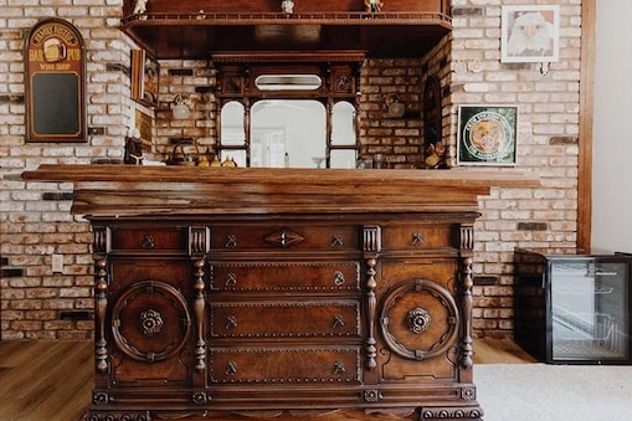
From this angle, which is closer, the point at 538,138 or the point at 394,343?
the point at 394,343

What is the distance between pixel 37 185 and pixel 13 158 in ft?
0.90

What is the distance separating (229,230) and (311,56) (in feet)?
7.49

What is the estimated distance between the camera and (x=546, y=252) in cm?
327

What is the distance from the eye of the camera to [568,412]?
244 cm

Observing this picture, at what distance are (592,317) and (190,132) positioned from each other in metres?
3.31

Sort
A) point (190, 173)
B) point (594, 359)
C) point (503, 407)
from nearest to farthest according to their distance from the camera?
point (190, 173) < point (503, 407) < point (594, 359)

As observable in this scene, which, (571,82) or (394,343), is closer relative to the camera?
(394,343)

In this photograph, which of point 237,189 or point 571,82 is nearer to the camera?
point 237,189

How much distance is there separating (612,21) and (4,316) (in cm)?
480

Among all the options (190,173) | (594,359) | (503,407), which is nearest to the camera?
(190,173)

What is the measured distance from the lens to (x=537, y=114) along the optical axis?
3.53m

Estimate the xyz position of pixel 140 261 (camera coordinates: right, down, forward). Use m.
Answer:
(-0.80, 0.23, 2.12)

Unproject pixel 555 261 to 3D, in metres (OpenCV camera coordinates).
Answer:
(1.53, 0.32, 3.13)

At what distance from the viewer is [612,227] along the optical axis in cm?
337

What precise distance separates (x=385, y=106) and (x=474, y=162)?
993mm

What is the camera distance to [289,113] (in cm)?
407

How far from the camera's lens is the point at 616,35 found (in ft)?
10.8

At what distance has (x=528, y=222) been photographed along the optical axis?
358cm

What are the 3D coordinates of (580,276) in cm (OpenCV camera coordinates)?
(171, 42, 318)

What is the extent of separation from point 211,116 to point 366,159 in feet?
4.61

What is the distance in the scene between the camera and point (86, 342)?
3388mm

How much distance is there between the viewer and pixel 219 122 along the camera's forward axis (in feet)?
13.1
